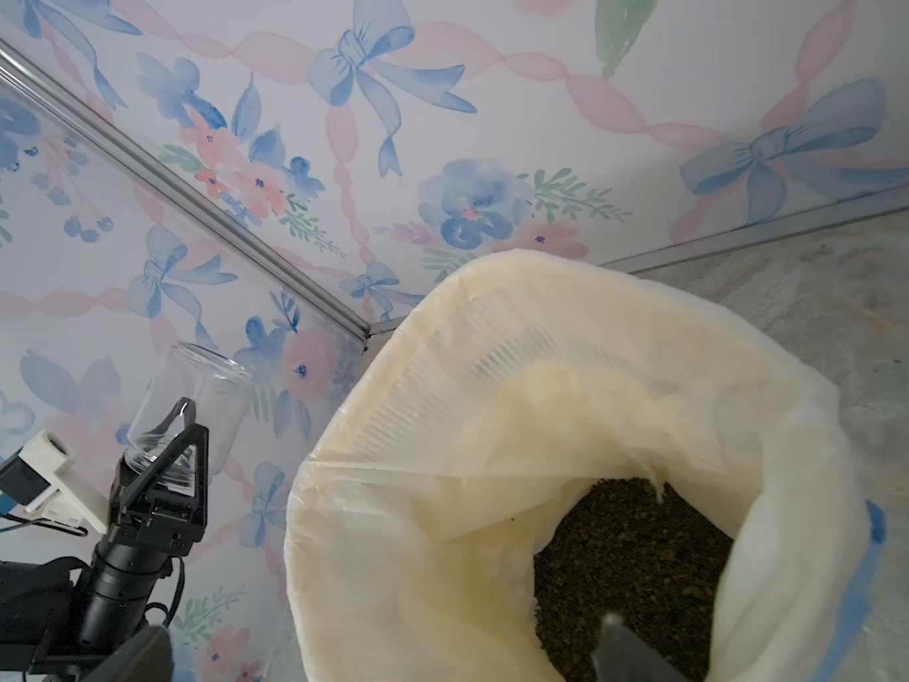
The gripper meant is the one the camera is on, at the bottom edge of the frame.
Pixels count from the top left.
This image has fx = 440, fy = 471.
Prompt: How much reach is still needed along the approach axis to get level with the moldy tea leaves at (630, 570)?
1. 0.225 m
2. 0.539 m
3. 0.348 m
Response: 1. 0.225 m

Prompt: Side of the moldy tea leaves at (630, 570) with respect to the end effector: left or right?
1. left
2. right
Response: 2. right

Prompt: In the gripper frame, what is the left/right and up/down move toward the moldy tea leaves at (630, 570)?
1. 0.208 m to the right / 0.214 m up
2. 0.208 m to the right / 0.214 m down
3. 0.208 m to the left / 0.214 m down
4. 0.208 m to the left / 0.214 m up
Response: 2. 0.208 m to the right / 0.214 m down

